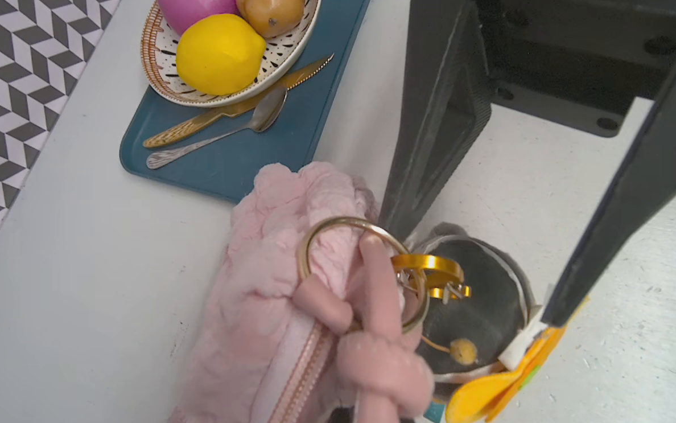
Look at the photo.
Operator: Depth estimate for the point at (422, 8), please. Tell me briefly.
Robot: The camera is 11.8 centimetres from the point at (422, 8).
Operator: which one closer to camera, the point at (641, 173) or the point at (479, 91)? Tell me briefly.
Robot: The point at (641, 173), I think.
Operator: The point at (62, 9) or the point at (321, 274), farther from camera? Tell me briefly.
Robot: The point at (62, 9) is further away.
